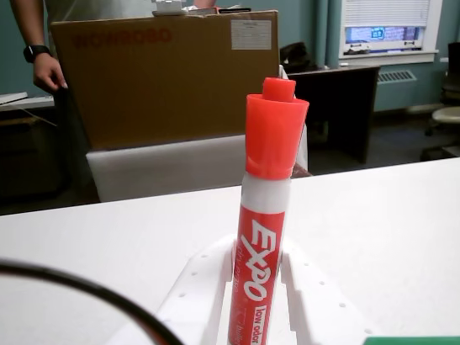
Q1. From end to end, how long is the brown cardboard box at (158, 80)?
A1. 380 millimetres

